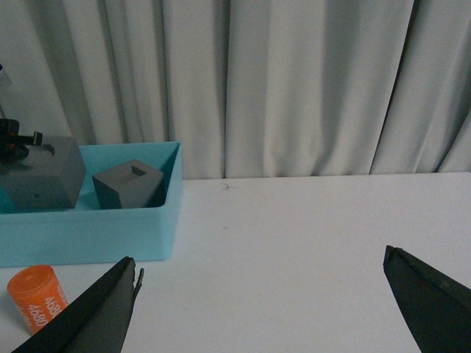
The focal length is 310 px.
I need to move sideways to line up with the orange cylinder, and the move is 8.2 in left.
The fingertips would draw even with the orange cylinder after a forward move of 6.0 in.
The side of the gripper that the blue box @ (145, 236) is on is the left.
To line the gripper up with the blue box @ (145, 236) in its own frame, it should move 4.7 in left and 8.2 in down.
